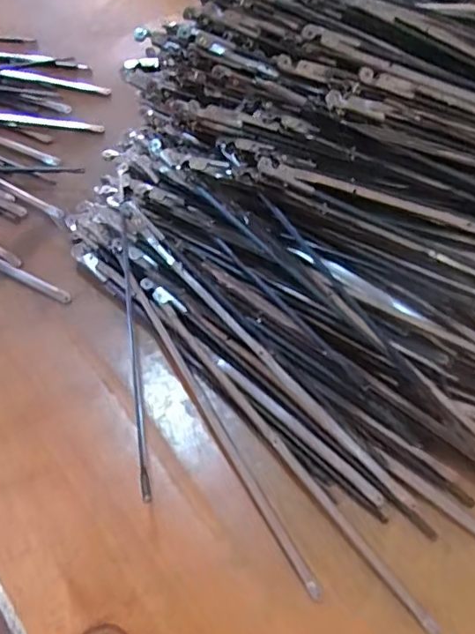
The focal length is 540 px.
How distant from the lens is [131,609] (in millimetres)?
236

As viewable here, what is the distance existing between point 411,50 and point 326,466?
0.661ft

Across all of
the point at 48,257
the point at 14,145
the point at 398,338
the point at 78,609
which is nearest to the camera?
the point at 78,609

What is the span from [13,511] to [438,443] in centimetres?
19.3

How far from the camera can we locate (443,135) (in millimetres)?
250

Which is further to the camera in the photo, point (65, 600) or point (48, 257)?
point (48, 257)

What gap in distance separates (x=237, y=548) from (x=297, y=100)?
7.98 inches

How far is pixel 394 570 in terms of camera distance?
0.810 ft

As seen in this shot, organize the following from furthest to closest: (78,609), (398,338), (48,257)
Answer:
(48,257) → (398,338) → (78,609)

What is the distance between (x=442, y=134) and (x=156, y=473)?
8.10 inches

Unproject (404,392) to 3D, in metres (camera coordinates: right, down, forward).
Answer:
(0.077, 0.034, 0.267)

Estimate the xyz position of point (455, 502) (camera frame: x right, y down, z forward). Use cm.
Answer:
(9.4, 7.8, 25.7)

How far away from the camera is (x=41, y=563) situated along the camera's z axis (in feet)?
0.792

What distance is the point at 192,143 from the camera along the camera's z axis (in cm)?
27.5

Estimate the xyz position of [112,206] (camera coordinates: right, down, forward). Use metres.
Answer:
(-0.068, -0.060, 0.284)

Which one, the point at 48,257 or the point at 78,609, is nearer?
the point at 78,609

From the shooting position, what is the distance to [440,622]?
24.0 cm

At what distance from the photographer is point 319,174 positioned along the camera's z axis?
245 mm

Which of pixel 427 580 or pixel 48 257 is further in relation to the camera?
pixel 48 257

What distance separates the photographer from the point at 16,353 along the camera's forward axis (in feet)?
0.902

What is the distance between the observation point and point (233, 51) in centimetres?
24.3

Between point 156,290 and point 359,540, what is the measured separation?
0.143m

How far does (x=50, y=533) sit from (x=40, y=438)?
4.0 centimetres
